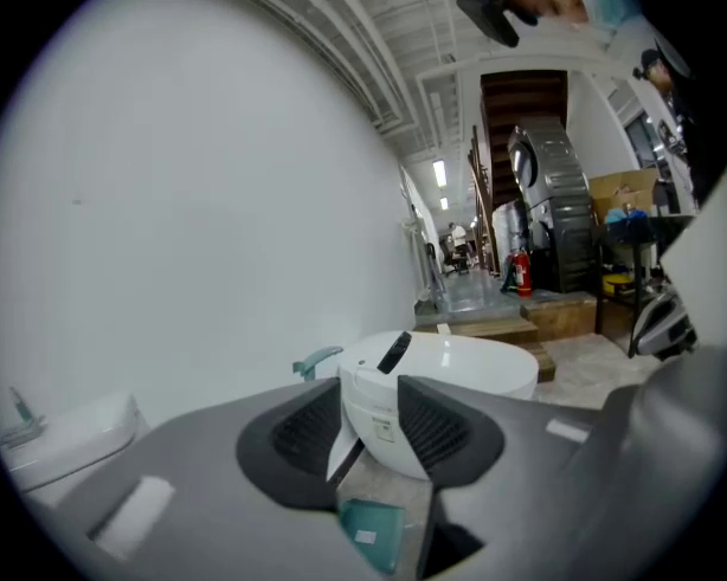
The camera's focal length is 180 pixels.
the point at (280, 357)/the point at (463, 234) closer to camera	The point at (280, 357)
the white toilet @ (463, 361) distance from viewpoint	485 millimeters
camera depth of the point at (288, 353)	456 millimeters
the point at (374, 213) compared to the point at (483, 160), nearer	The point at (374, 213)
